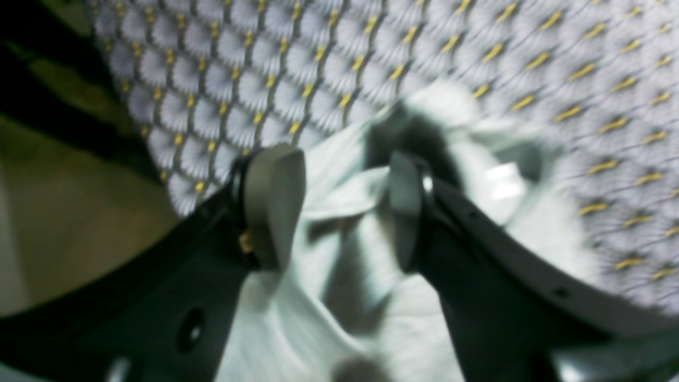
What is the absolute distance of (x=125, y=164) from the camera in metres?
0.881

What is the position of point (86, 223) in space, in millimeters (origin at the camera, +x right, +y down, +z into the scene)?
(-779, 98, 881)

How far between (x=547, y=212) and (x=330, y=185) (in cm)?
13.2

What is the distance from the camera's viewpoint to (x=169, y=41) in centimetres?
21.0

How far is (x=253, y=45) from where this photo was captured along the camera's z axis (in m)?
0.203

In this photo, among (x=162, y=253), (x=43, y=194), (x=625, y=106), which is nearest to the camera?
(x=162, y=253)

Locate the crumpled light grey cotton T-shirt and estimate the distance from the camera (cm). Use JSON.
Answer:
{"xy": [339, 296], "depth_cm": 17.9}

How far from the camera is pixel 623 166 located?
0.560 ft

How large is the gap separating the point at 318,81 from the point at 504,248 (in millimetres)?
166

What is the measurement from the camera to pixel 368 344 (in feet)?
0.574

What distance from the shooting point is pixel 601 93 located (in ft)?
0.575

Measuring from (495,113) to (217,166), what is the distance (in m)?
0.184

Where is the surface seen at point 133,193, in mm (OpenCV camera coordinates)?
(-626, 6, 873)

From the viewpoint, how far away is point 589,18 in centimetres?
17.8

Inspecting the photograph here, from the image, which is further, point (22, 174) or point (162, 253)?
point (22, 174)

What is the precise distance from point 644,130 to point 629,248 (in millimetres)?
71

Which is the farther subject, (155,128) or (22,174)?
(22,174)

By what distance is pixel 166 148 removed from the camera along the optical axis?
20.4cm
